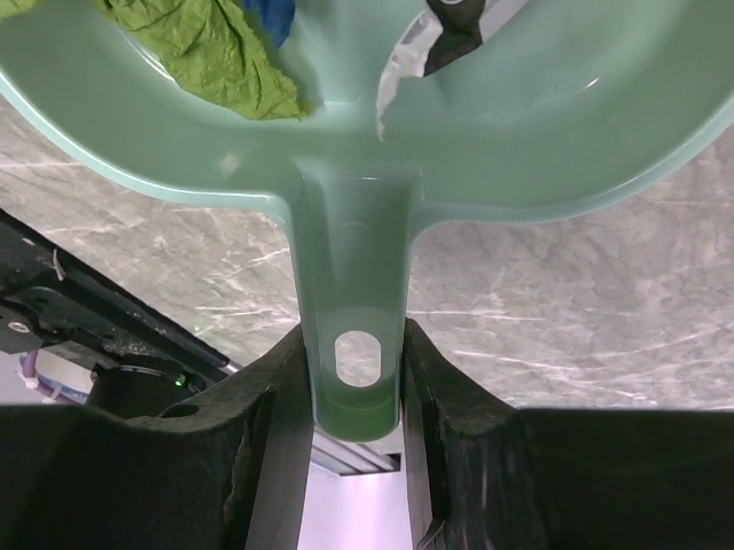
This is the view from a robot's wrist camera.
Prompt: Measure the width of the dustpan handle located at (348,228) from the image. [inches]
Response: Just about 1.0in.

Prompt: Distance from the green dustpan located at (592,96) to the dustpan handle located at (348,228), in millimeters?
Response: Just about 64mm.

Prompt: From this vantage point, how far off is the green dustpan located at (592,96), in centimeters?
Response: About 10.3cm.

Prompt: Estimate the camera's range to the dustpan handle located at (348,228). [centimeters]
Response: Approximately 10.0cm.

